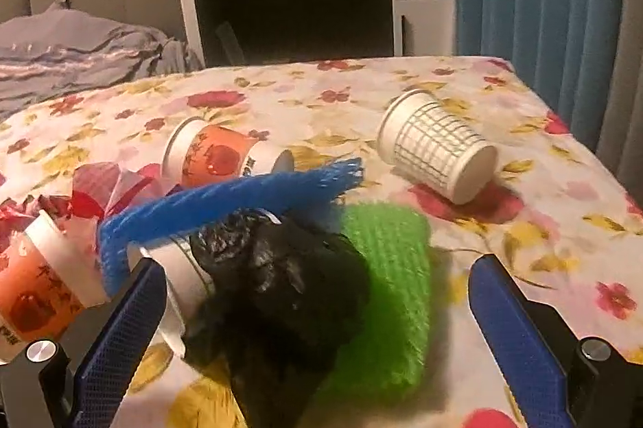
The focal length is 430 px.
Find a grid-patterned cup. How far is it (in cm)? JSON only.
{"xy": [435, 145], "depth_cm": 29.6}
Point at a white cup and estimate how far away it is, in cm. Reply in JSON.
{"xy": [181, 289], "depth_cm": 17.9}
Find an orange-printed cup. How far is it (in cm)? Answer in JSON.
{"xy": [33, 292], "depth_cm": 18.7}
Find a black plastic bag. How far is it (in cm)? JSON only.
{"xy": [284, 302], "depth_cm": 15.3}
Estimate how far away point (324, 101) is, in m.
0.50
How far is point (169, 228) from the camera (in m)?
0.20
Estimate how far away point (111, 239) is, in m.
0.20
